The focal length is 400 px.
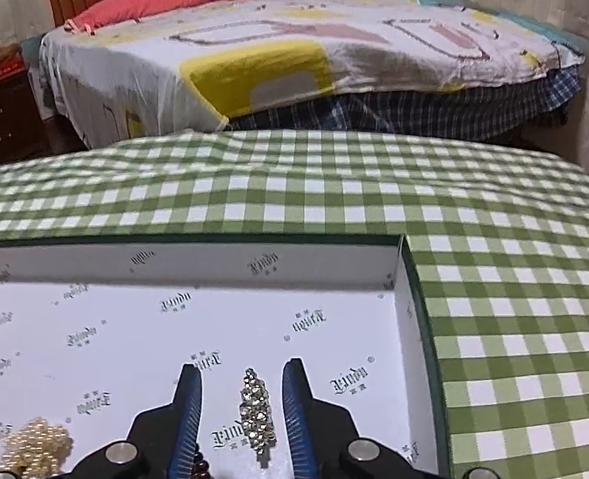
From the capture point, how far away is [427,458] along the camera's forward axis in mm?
129

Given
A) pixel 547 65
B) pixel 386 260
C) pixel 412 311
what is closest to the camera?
pixel 412 311

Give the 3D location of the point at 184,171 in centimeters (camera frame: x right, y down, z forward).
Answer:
(-9.1, -5.8, 32.4)

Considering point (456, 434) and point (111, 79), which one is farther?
point (111, 79)

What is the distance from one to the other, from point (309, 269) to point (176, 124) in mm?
338

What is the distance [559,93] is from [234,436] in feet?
4.46

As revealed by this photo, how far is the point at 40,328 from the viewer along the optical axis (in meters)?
0.20

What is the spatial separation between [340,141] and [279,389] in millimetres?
324

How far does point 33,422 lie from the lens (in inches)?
5.44

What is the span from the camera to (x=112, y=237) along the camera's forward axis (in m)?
0.22

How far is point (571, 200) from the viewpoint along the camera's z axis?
34.2 centimetres

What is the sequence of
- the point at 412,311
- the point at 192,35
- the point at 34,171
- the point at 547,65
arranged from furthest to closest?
the point at 547,65, the point at 192,35, the point at 34,171, the point at 412,311

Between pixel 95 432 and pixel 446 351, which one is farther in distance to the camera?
pixel 446 351

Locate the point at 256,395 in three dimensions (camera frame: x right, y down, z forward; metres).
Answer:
(-0.016, 0.070, 0.171)

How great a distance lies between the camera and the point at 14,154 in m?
1.70

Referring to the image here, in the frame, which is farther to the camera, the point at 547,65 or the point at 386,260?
the point at 547,65

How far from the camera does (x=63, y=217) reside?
1.006ft

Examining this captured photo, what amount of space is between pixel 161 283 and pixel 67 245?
0.07m

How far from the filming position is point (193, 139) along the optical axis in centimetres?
42.1

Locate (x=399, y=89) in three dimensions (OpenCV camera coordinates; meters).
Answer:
(0.185, -0.257, 0.640)

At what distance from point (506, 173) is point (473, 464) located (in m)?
0.33

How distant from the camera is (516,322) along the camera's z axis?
0.666 ft

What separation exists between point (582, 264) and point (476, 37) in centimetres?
91.0
